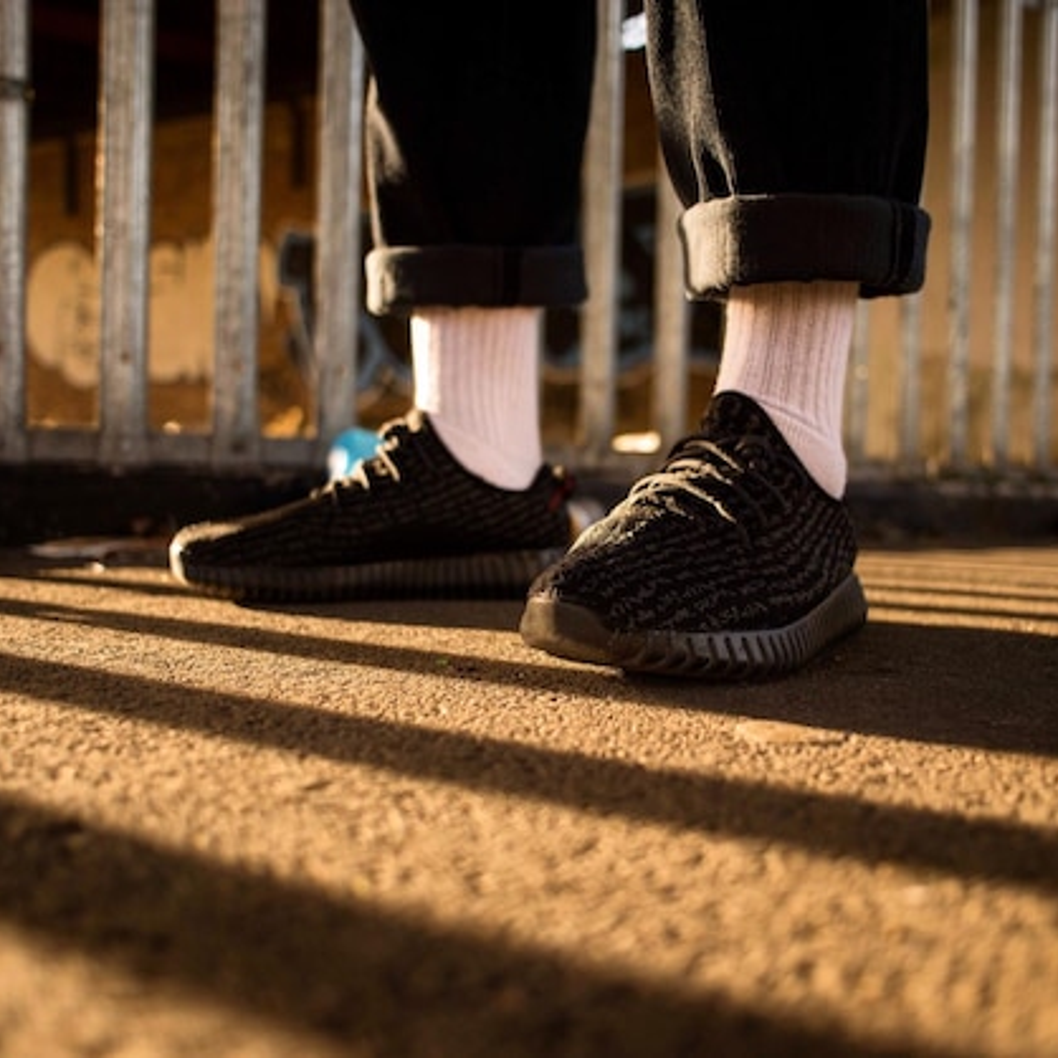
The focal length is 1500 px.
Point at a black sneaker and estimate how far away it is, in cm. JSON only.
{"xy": [388, 535], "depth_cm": 111.1}
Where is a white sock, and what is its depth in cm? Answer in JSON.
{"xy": [796, 365], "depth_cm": 96.0}
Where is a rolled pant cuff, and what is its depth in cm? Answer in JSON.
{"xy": [803, 241], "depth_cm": 89.0}
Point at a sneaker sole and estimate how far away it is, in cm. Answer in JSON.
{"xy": [373, 578], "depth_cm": 111.7}
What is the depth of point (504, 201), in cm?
111.7
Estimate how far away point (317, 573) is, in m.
1.09
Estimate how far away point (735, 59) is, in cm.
88.0
